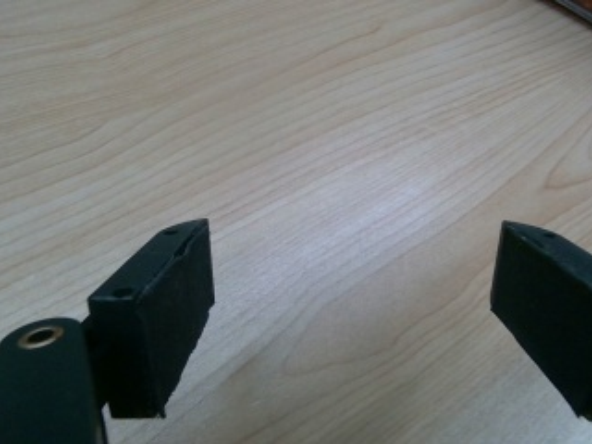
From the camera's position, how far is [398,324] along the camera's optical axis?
0.417 feet

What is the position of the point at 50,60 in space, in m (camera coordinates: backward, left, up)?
(-0.201, 0.120, 0.080)

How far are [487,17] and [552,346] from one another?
0.228 metres

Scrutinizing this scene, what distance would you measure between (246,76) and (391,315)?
134 mm

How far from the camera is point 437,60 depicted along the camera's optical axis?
8.22 inches

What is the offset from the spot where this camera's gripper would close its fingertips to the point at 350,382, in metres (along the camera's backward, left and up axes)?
(-0.004, -0.001, -0.039)

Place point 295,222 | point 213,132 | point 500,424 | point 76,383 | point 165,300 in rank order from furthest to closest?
point 213,132 → point 295,222 → point 500,424 → point 165,300 → point 76,383

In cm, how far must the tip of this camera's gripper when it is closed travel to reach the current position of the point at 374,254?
3.2

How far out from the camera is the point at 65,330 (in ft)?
0.210

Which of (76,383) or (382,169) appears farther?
(382,169)

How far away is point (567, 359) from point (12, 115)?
215 mm

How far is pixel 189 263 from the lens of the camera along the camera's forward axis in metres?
0.084

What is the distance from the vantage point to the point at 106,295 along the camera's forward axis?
2.62 inches

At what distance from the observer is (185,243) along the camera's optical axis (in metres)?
0.085

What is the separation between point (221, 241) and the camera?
0.144 metres

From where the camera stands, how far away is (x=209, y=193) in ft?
0.511

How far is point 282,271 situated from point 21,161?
0.377ft

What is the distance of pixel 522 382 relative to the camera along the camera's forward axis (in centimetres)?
11.7

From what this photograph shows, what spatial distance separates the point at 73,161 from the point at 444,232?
0.486 ft

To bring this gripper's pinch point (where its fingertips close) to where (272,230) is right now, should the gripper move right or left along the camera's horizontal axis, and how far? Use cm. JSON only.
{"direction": "left", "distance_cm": 2.3}

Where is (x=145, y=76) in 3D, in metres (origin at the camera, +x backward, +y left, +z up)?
(-0.196, 0.072, 0.070)

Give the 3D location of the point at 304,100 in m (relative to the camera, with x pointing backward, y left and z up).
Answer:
(-0.188, -0.004, 0.057)

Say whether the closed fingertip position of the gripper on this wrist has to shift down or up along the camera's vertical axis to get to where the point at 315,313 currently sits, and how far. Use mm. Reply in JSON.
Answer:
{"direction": "down", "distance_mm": 22}

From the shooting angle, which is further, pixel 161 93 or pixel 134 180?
pixel 161 93

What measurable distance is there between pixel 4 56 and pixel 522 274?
0.244 metres

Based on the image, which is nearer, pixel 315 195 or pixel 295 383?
pixel 295 383

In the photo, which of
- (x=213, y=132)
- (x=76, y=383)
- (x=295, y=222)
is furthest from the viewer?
(x=213, y=132)
